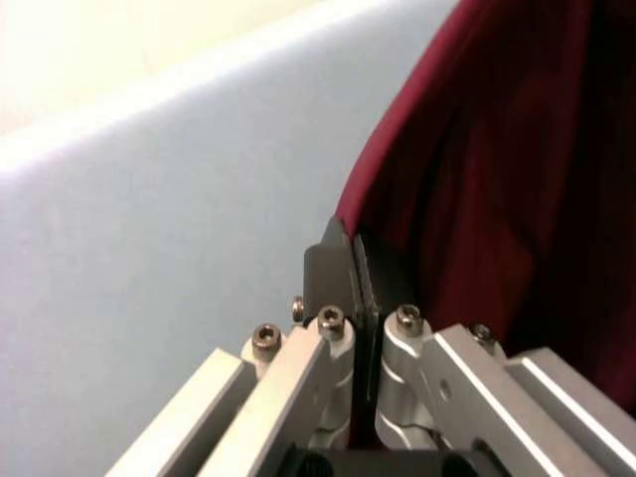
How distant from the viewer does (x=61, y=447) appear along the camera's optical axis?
0.399m

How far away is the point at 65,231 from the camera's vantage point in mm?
361

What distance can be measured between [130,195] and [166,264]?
73mm

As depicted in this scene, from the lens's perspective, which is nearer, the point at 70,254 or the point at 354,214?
the point at 354,214

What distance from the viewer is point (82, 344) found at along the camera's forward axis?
38.6 centimetres

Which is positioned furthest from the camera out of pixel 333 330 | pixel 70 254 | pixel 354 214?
pixel 70 254

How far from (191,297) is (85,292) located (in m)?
0.118

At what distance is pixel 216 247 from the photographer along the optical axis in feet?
1.326

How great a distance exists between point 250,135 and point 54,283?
261mm

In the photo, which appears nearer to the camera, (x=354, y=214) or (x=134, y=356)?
(x=354, y=214)

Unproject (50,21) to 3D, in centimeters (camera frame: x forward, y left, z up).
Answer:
(41.5, 34.4, 21.2)

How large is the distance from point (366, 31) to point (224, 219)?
252mm

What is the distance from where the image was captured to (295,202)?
41.8cm

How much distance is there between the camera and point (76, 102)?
1.448ft

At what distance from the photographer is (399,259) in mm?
122

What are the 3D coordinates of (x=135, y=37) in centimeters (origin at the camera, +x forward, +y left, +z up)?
(44.6, 25.1, 21.2)

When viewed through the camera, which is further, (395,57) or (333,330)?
(395,57)

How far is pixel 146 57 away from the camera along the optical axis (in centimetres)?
45.6

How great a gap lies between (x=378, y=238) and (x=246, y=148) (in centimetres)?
29.6

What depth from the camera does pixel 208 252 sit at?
1.322ft

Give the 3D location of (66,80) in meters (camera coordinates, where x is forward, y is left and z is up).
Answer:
(0.433, 0.338, 0.161)

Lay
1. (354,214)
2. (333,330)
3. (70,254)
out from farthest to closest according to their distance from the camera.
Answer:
(70,254) → (354,214) → (333,330)

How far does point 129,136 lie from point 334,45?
25.5 centimetres
